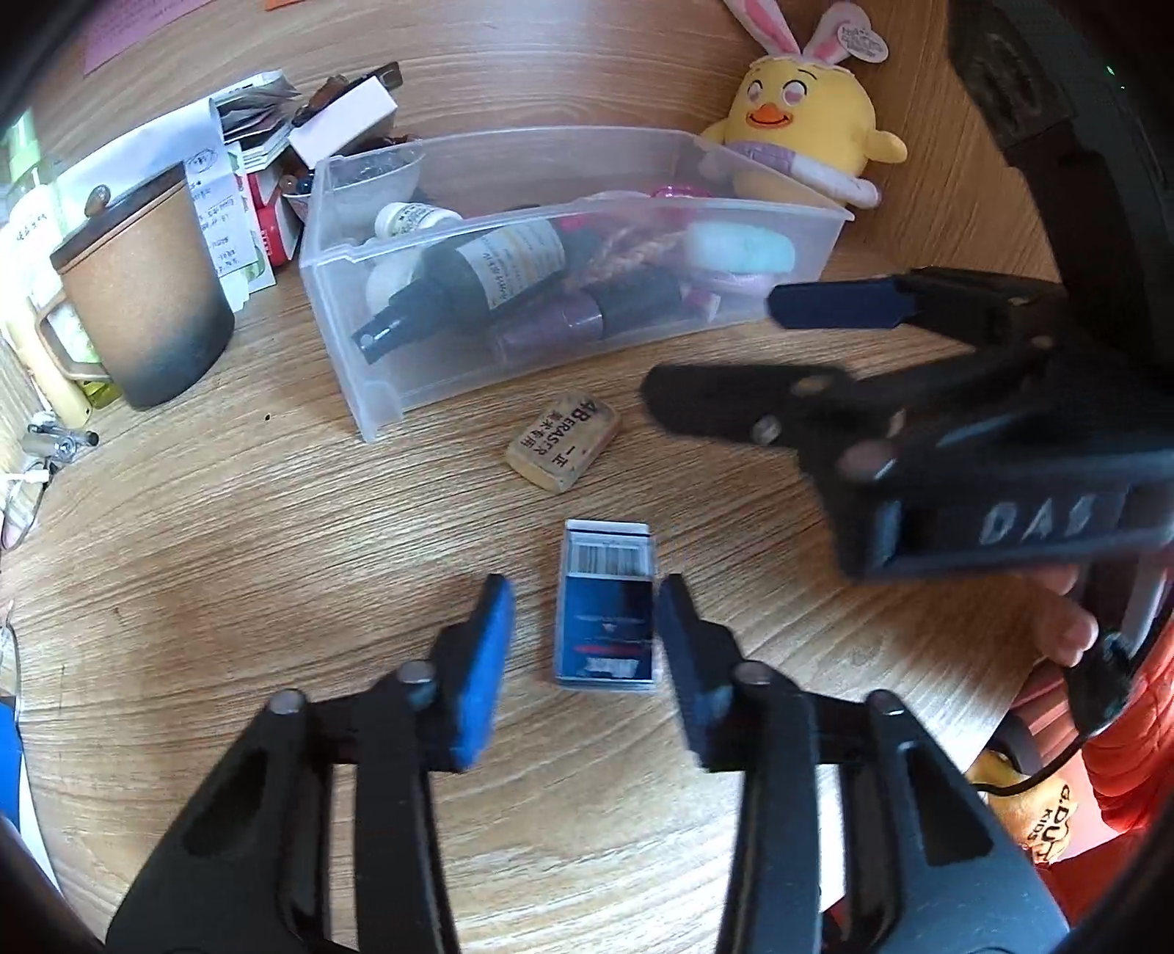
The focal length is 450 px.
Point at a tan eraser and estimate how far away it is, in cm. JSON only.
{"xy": [563, 442], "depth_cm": 15.4}
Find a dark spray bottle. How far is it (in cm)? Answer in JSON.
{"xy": [469, 282], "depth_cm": 13.5}
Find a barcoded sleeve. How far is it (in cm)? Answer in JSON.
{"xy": [607, 607], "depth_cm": 11.9}
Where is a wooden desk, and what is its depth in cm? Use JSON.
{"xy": [219, 587], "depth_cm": 11.7}
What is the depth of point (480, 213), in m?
0.258
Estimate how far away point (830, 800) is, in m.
0.094
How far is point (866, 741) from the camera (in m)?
0.058
